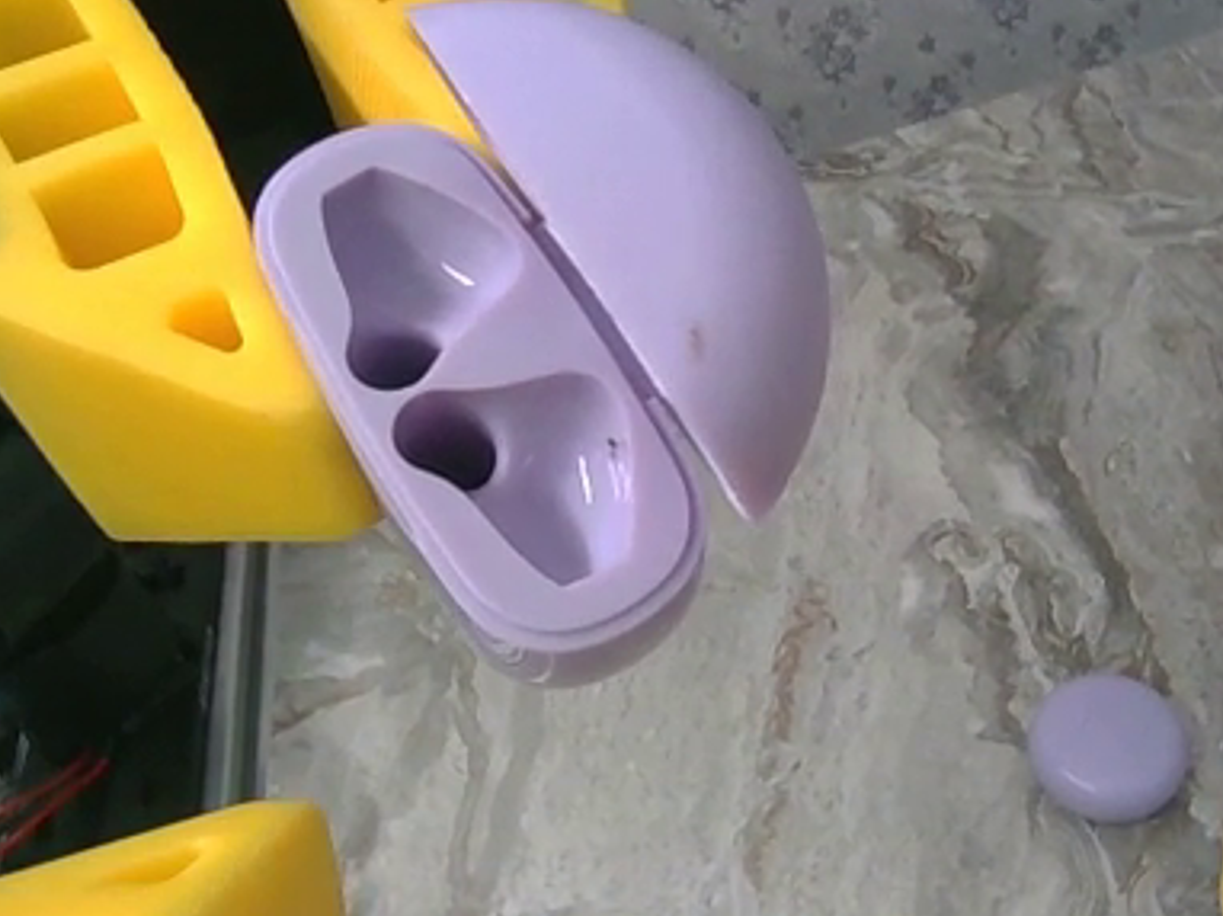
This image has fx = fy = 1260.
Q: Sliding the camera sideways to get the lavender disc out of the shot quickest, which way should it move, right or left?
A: left
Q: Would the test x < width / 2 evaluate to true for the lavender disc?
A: no
